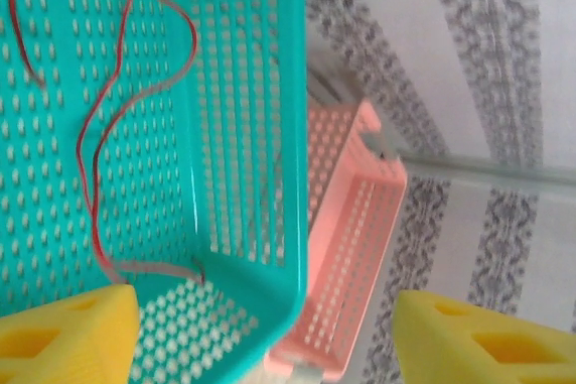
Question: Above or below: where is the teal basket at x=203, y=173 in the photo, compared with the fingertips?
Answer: above

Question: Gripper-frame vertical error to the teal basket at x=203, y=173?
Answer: 3.7 in down

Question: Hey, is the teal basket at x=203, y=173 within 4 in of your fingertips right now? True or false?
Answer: false

